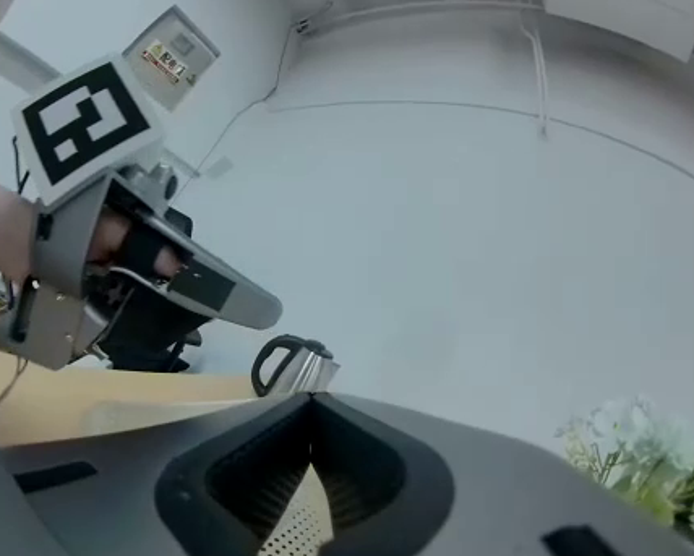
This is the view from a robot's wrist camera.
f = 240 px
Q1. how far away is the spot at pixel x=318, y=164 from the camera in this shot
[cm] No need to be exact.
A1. 107 centimeters

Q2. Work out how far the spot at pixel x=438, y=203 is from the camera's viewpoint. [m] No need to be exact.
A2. 0.81 meters

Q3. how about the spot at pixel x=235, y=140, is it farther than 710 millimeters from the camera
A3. yep

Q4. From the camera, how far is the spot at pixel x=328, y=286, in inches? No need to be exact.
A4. 33 inches

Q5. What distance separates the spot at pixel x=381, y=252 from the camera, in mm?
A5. 821 millimeters

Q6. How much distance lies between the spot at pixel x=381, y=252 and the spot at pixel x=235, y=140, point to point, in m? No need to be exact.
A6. 1.31 meters

